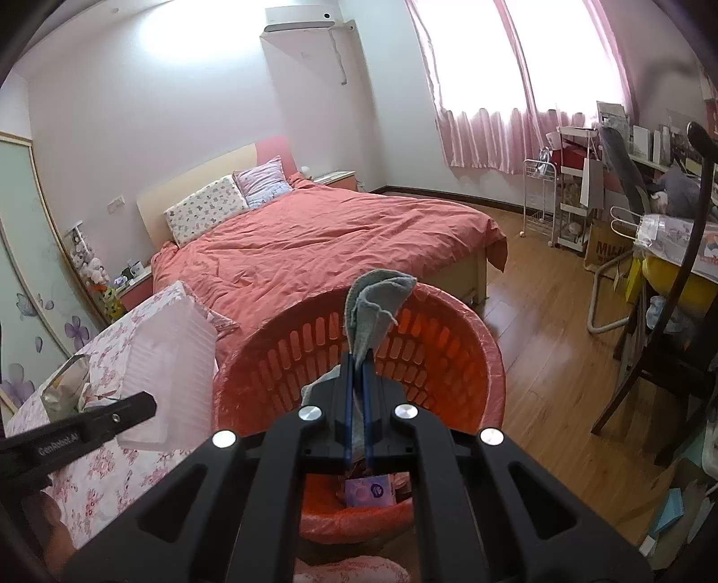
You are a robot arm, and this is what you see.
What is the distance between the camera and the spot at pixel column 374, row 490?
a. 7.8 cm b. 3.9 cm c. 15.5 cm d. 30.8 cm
d
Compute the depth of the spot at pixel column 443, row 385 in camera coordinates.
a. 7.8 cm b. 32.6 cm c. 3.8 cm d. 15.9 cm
b
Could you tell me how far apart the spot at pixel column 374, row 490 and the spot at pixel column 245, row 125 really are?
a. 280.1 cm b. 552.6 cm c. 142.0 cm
a
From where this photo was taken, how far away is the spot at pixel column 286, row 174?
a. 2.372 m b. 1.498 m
a
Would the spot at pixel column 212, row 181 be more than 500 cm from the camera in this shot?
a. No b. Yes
a
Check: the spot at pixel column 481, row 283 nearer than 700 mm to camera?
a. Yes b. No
b
